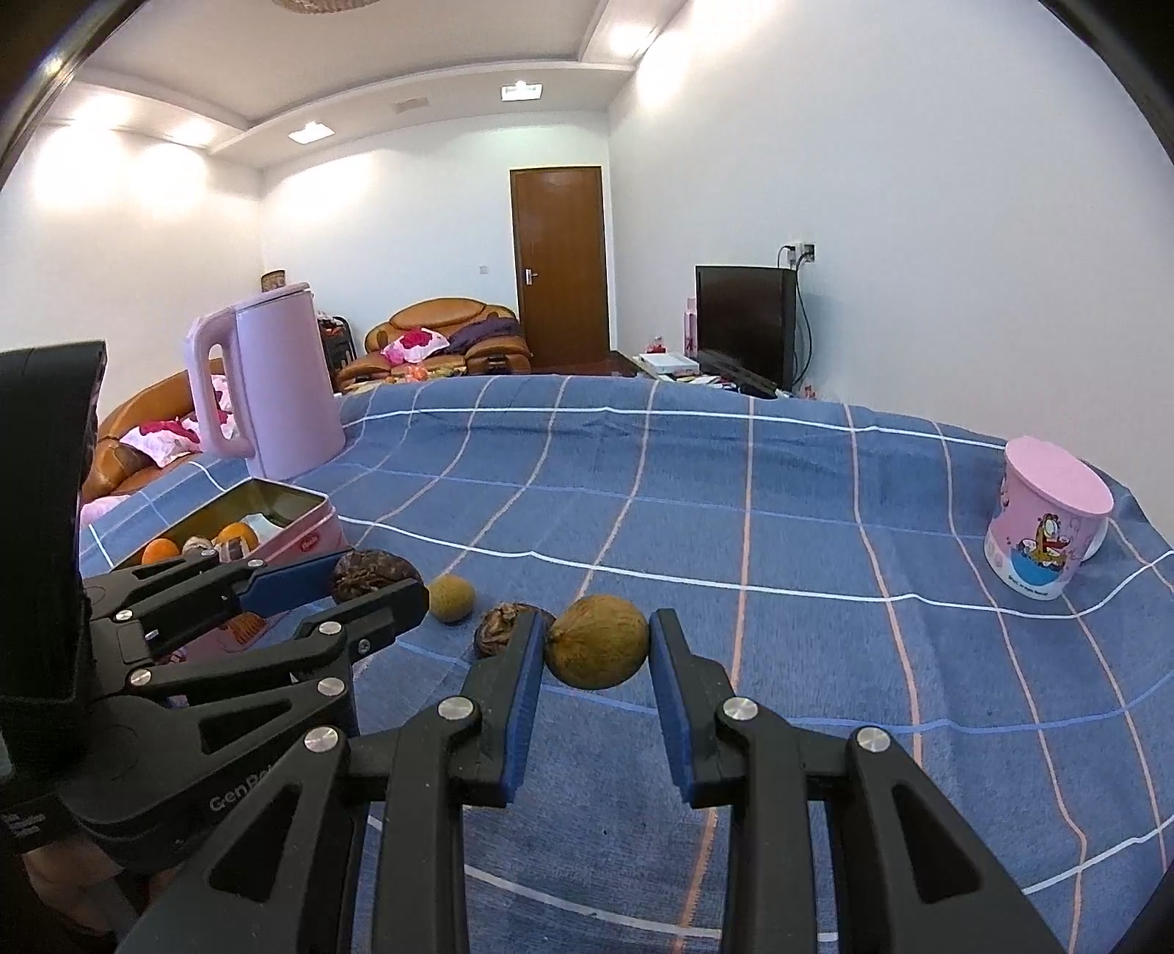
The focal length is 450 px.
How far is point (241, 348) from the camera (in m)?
0.353
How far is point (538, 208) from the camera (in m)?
3.609
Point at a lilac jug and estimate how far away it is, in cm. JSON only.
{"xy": [271, 343], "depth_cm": 37.2}
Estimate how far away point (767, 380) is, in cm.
156.1
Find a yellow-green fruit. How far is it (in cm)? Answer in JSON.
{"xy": [596, 643], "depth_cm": 11.2}
